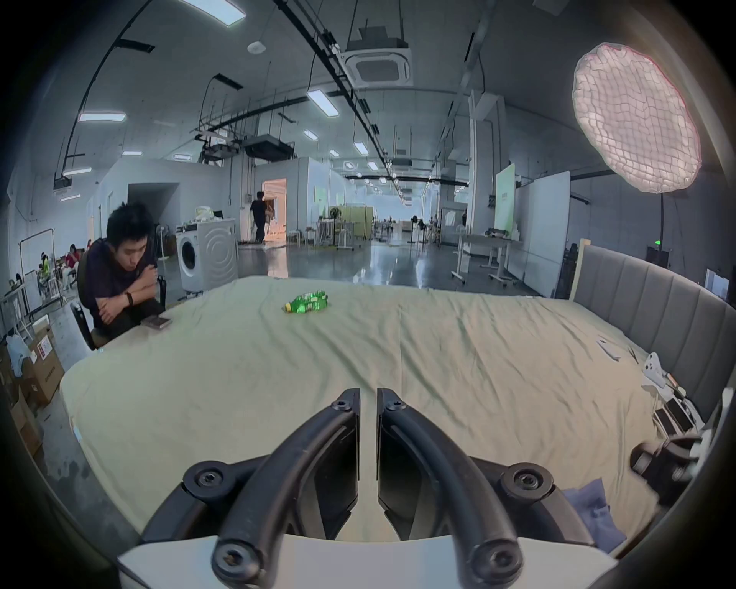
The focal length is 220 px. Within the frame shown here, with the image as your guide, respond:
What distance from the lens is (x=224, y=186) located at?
5777 mm

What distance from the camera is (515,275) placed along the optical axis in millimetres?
3419

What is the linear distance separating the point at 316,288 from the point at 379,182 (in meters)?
6.760

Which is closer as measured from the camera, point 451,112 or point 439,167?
point 451,112

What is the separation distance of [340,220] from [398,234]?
6.173 ft

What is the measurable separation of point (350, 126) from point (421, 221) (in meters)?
3.925

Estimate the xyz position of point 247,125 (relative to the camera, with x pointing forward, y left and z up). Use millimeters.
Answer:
(4885, 3861, 5426)

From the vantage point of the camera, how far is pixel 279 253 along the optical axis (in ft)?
16.694

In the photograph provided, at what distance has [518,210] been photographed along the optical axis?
3285mm

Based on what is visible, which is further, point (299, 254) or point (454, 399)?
point (299, 254)

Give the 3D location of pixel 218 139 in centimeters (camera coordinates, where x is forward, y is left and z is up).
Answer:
(459.0, 468.4, 488.3)

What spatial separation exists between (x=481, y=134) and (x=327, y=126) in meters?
4.728

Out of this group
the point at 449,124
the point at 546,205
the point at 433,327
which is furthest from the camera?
the point at 449,124

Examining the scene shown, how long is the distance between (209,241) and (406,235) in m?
5.664

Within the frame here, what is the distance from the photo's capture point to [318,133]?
5.981 meters

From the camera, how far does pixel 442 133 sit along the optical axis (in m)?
5.580

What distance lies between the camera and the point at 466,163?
19.175ft

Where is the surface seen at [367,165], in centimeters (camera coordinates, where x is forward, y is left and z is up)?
(679.1, 1.5, 453.5)

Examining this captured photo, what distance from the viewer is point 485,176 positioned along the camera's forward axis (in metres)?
4.732

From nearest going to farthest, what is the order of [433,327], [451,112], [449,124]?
[433,327] < [451,112] < [449,124]

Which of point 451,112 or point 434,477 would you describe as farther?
point 451,112

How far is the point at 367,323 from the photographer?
0.672 metres

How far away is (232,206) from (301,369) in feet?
25.509
